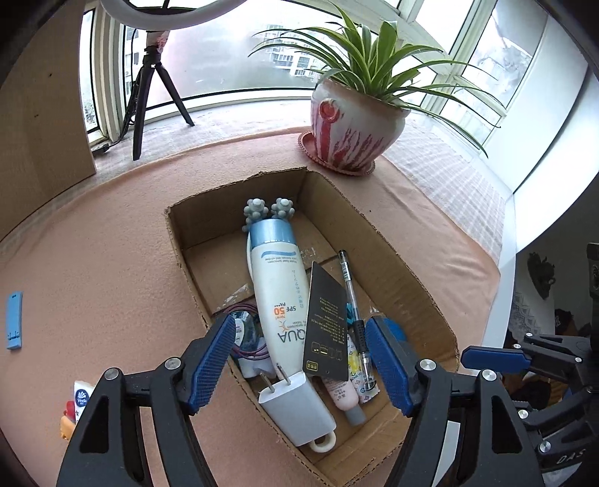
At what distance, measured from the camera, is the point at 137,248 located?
8.31 inches

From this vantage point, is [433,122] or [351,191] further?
[433,122]

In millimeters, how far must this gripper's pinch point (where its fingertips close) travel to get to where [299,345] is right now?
43

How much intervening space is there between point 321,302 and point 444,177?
1.906 ft

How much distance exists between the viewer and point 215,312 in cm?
19.2

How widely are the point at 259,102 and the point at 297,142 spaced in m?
0.236

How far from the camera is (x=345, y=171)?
362 mm

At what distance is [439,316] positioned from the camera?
0.181 m

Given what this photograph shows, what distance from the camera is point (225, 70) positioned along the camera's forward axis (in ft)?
1.320

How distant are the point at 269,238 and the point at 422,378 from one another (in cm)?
16.5

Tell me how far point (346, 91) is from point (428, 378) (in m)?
0.325

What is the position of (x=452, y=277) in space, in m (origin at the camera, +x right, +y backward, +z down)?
(0.239, -0.305, 0.035)

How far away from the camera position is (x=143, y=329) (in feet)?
0.557

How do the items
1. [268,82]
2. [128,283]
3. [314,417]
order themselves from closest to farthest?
[314,417], [128,283], [268,82]

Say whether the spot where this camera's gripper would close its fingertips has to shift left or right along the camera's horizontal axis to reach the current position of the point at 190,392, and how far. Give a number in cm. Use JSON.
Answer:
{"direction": "left", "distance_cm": 3.6}

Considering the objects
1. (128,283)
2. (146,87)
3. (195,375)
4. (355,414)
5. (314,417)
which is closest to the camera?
(195,375)

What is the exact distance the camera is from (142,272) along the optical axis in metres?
0.199

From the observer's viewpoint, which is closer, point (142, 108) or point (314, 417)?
point (314, 417)

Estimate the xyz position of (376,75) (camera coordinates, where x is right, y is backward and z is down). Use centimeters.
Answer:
(10.3, -22.8, -24.1)

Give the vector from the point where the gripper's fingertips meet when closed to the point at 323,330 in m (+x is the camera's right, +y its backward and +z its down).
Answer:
(0.019, -0.046, 0.025)

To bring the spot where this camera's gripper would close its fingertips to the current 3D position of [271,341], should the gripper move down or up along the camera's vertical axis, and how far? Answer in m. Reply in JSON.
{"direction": "down", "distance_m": 0.029}

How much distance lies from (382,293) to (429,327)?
0.063 metres

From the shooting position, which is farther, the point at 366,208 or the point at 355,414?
the point at 366,208

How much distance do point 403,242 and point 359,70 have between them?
26.3cm

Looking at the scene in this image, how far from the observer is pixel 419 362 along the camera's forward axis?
0.072m

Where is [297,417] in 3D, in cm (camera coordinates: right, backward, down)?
(-0.2, -12.4, 10.6)

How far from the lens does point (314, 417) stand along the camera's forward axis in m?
0.125
